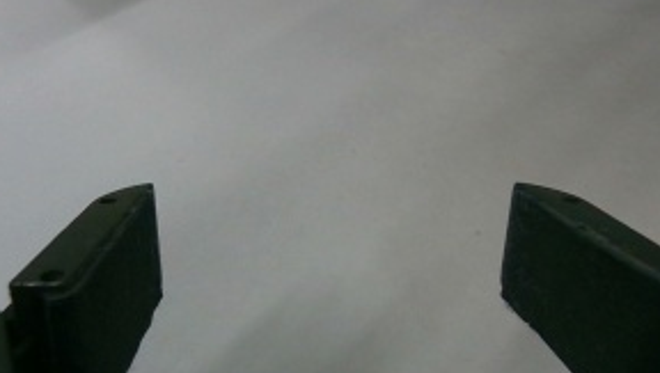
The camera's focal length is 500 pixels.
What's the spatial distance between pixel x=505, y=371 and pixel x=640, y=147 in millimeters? 102
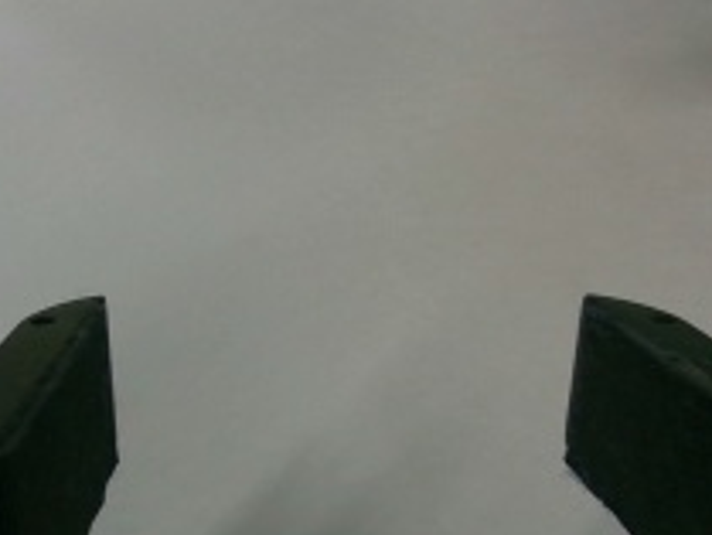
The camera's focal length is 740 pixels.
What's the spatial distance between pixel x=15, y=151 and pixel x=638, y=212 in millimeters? 167
